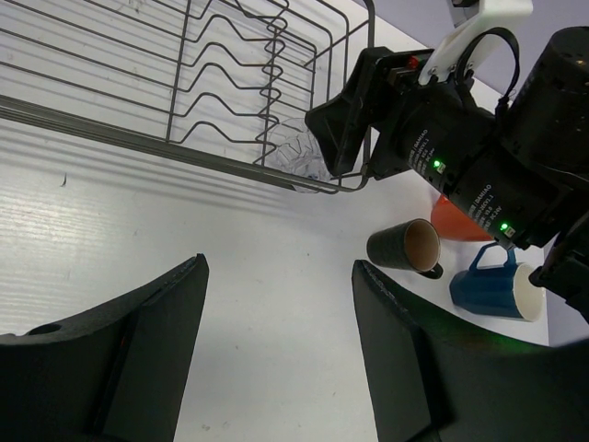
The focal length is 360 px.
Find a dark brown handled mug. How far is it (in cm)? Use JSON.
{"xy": [409, 247], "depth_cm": 49.1}
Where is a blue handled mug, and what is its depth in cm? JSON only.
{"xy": [492, 290], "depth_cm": 52.3}
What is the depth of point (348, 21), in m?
0.518
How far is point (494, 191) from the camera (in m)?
0.210
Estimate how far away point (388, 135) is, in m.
0.253
